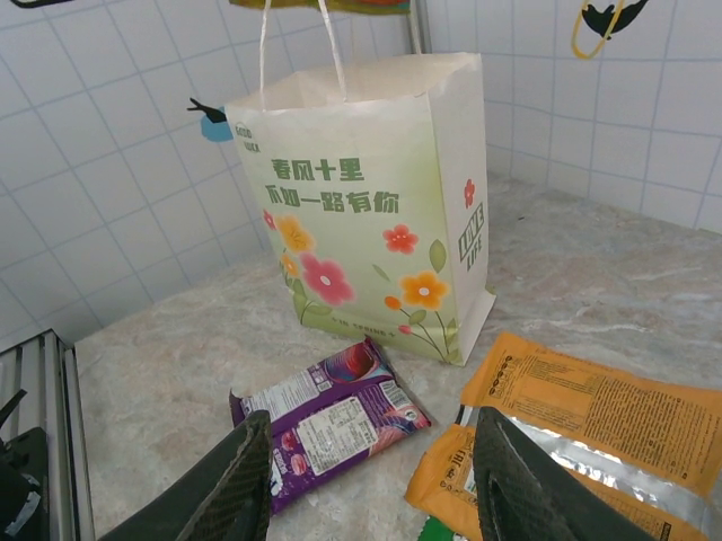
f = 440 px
How far is the packet near 342,410 from the end of the gripper fingers? 12.0 in
